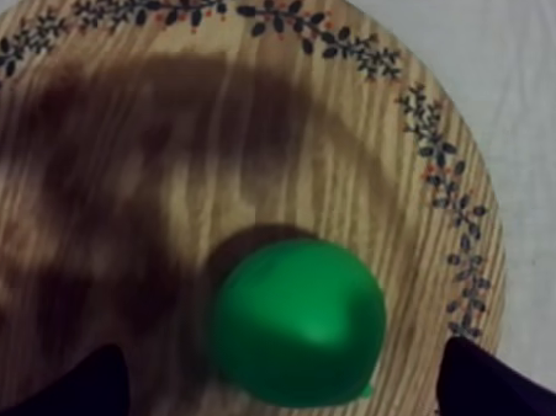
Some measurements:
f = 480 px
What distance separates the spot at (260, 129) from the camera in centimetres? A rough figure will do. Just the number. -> 22
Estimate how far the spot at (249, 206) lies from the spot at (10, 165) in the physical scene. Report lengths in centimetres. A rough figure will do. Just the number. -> 11
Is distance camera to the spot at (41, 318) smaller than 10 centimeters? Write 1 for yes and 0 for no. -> 0
